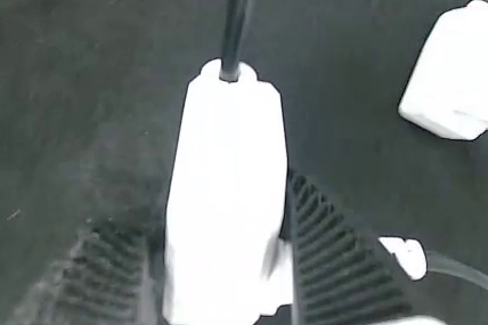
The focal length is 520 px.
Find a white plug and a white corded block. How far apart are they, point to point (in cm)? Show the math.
White plug: at (453, 98), depth: about 21.2 cm
White corded block: at (225, 205), depth: about 10.8 cm
Difference across the image: about 9.0 cm
Depth difference = 21.2 - 10.8 = 10.4 cm
Straight-line distance = sqrt(difference across the image^2 + depth difference^2) = sqrt(9.0^2 + 10.4^2) = 13.8 cm
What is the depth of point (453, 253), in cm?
23.3
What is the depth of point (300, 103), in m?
0.208
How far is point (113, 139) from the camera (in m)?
0.187
